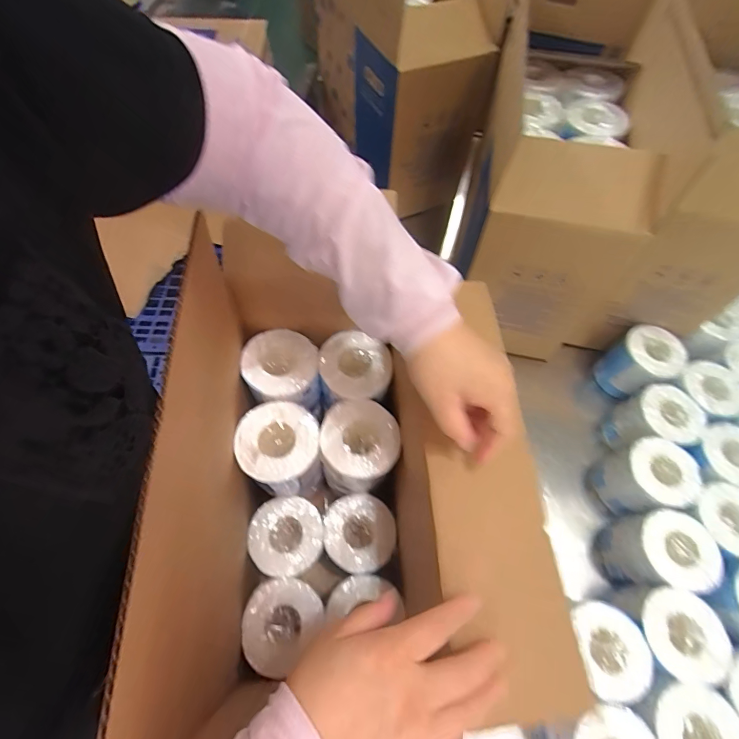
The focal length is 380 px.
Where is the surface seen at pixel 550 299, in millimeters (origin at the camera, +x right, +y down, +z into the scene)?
(296, -115, 625)

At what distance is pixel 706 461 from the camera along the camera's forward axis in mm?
581

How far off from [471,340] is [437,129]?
68.6 cm

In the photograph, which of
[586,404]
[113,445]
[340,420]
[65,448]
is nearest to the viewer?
[65,448]

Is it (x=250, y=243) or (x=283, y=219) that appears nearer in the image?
(x=283, y=219)

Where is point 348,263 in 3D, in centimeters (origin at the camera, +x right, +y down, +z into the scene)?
(-1.5, -7.9, 28.3)

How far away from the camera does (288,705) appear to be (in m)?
0.218

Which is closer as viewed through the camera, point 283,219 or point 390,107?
point 283,219

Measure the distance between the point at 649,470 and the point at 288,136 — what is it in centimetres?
63.3

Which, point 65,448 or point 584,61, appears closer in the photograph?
point 65,448

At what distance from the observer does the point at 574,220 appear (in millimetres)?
502

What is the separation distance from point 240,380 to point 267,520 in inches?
7.50

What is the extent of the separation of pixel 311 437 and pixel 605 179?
49.1 cm

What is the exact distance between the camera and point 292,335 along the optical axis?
1.707 feet

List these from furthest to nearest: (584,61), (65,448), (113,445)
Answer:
(584,61) → (113,445) → (65,448)

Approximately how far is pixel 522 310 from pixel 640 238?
203mm

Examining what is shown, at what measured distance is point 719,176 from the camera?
42.1cm

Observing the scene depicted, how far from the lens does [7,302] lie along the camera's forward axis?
139mm

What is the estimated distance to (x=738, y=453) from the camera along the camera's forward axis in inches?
23.06

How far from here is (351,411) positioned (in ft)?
1.591

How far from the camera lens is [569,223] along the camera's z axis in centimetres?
50.7

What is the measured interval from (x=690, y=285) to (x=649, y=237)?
0.609ft

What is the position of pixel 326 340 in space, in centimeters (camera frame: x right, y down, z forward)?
(-6.0, -4.1, 52.6)
